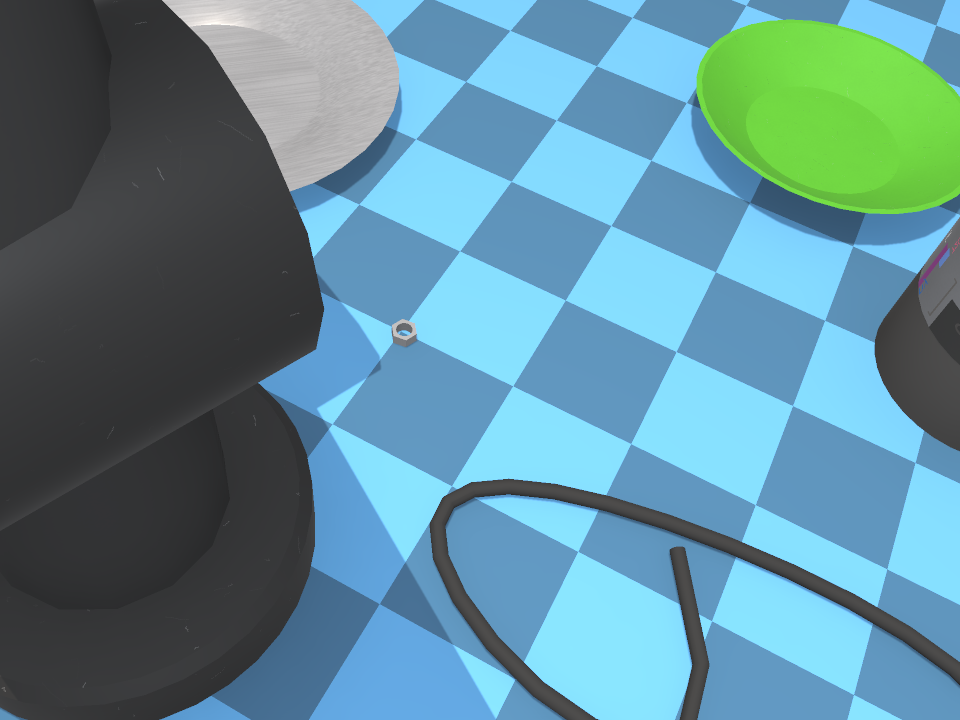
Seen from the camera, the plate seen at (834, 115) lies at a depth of 498mm.
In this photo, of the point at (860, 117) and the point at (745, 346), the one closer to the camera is the point at (745, 346).
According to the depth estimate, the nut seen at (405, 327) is 390mm from the camera.
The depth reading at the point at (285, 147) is 438mm.
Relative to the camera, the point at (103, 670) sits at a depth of 268mm.
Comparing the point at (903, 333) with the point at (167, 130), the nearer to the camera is the point at (167, 130).
